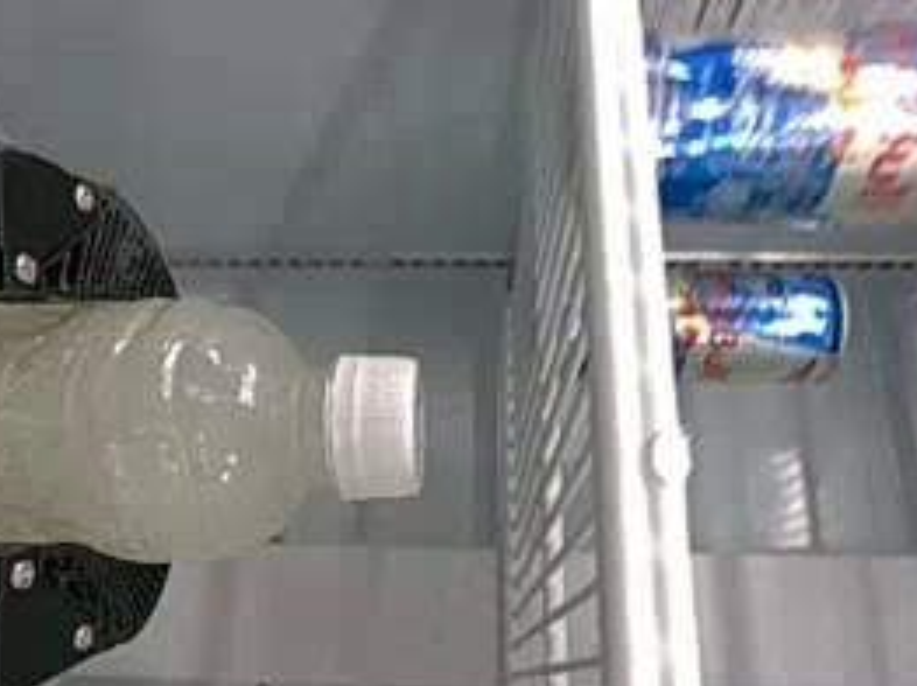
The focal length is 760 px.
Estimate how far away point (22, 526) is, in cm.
14.8
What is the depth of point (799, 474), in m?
0.500
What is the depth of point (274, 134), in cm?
40.6
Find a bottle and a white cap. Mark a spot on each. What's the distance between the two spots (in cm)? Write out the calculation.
Bottle: at (134, 428), depth ≈ 14.2 cm
White cap: at (376, 404), depth ≈ 15.8 cm
Gap across the image ≈ 4.4 cm
Depth gap = 15.8 - 14.2 = 1.6 cm
Total distance = √(gap across the image² + depth gap²) = √(4.4² + 1.6²) = 4.7 cm
